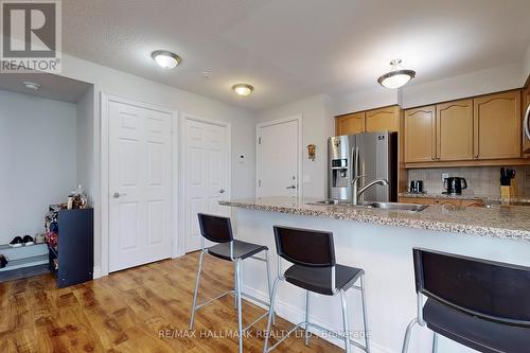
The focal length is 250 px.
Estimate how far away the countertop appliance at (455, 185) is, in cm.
331.6
